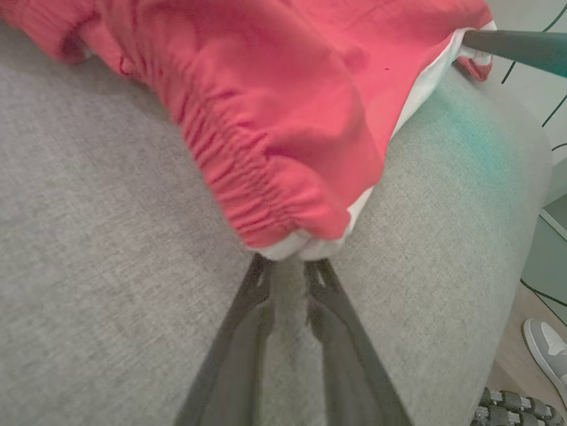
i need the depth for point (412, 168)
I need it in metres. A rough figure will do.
0.19m.
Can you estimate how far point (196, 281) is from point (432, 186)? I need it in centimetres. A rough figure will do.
16cm.
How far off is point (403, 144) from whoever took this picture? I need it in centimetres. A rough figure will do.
20cm.
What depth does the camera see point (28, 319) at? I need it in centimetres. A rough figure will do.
7cm.
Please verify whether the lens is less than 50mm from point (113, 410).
Nope.
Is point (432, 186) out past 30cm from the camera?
Nope.
